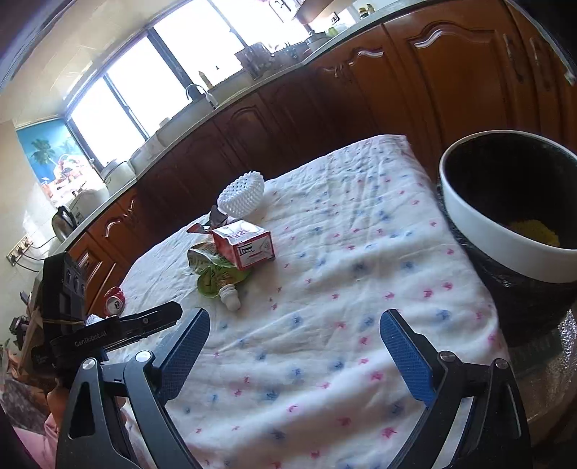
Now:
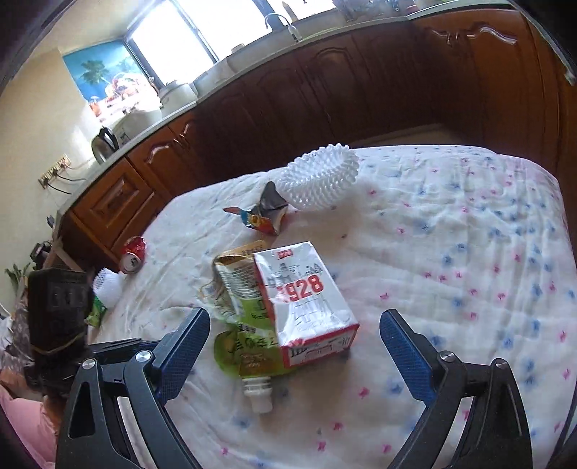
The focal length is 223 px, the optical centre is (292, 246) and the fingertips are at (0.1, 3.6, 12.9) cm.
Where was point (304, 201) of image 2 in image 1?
[236, 209]
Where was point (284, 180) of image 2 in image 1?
[221, 199]
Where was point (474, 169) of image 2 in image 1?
[336, 157]
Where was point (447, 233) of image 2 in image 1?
[316, 191]
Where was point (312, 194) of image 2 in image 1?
[240, 203]
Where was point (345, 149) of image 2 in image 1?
[253, 173]
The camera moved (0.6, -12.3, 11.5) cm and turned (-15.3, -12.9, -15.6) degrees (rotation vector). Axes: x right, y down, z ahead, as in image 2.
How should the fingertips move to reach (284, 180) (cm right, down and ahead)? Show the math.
In image 1: (221, 199)
Lens distortion: small
Corrected for the turn = (221, 199) rotated by (15.3, 12.9, 15.6) degrees = (293, 123)
Shift in y = 123 − 180 = -57 px
Pixels from centre = 123 − 246 = -123 px
Depth = (focal length × move down − pixels from centre × move ahead) ÷ shift = (223 × (-12.3) − (-123) × 11.5) ÷ (-57) = (-2742.9 − (-1414.5)) ÷ (-57) = -1328.4 ÷ (-57) = 23.3 cm
Right of the camera ≈ -0.9 cm
Down from the camera ≈ -7.2 cm
Offset = (right, down, depth) − fingertips = (-0.9, -7.2, 23.3) − (0.1, 3.6, 12.9) = (-1.0, -10.8, 10.4) cm
Between the fingers? no
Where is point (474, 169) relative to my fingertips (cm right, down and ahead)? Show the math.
In image 1: (336, 157)
Lens distortion: too large to triangulate
Estimated depth ≈ 16.7 cm
Right of the camera ≈ 19.3 cm
Down from the camera ≈ -8.2 cm
Offset = (right, down, depth) − fingertips = (19.3, -8.2, 16.7) − (0.1, 3.6, 12.9) = (19.2, -11.8, 3.8) cm
Between the fingers? no
